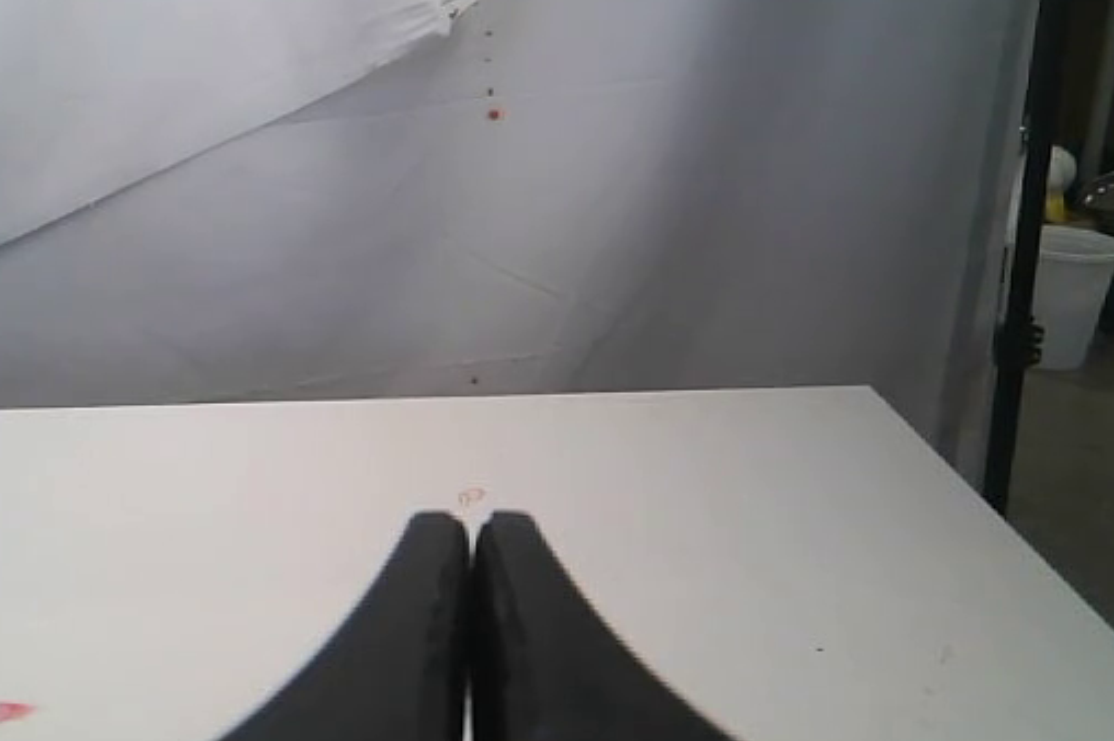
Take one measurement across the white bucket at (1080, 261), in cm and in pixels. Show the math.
Actual span ≈ 35.7 cm
Opposite edges: (1069, 369), (1086, 230)
Apparent span = sqrt((1086 - 1069)^2 + (369 - 230)^2) = 140 px
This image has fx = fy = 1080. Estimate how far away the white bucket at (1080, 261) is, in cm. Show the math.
Distance from the camera = focal length * actual span / apparent span = 1080 * 35.7 / 140 = 275.4 cm
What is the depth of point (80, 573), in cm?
54.2
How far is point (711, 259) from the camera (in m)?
1.05
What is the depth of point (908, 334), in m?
1.10
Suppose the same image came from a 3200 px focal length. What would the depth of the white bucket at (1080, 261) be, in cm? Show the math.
Distance from the camera = focal length * actual span / apparent span = 3200 * 35.7 / 140 = 816.0 cm
